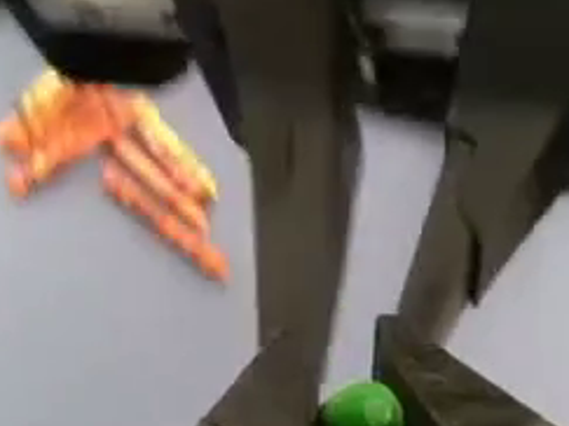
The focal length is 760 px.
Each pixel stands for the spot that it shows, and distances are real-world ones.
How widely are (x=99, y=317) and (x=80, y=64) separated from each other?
0.579ft

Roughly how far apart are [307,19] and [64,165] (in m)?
0.31

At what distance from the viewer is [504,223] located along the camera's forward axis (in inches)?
4.51

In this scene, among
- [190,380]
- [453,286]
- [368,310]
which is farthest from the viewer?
[368,310]

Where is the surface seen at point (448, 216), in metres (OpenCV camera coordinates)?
(0.024, 0.001, 0.113)

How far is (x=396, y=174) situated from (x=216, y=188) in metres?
0.11

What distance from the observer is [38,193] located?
1.261 feet

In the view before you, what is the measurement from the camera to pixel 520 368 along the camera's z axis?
0.35 meters

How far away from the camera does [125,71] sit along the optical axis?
17.7 cm

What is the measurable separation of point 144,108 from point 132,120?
16 millimetres

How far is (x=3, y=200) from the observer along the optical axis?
37.5 cm

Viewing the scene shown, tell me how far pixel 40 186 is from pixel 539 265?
268 millimetres

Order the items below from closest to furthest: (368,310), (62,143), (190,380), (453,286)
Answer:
(453,286) → (190,380) → (368,310) → (62,143)

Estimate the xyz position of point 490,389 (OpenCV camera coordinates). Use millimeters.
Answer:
(22, 19, 82)

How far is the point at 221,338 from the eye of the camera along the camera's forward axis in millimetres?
334

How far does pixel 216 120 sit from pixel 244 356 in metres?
0.18

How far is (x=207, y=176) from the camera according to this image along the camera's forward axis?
0.42m

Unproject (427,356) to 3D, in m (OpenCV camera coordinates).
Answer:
(0.017, 0.017, 0.091)

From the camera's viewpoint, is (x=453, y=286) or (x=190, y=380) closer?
(x=453, y=286)

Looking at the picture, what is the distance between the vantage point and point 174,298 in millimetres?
347

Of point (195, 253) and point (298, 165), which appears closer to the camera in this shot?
point (298, 165)

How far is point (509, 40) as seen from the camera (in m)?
0.12

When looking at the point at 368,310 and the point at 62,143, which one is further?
the point at 62,143
